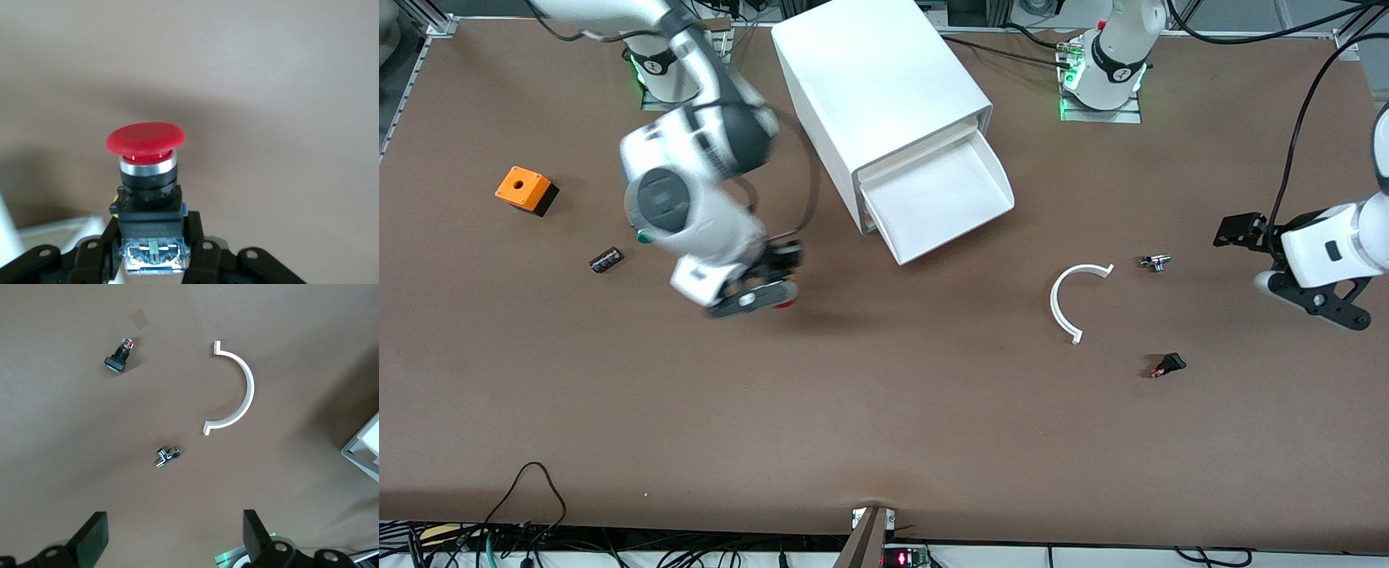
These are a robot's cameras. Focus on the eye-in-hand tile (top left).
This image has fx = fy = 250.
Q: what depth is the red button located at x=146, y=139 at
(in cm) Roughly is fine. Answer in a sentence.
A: Looking through the camera, the red button located at x=146, y=139 is about 13 centimetres away.
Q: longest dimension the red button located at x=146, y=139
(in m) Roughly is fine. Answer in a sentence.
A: The physical length of the red button located at x=146, y=139 comes to roughly 0.04 metres.
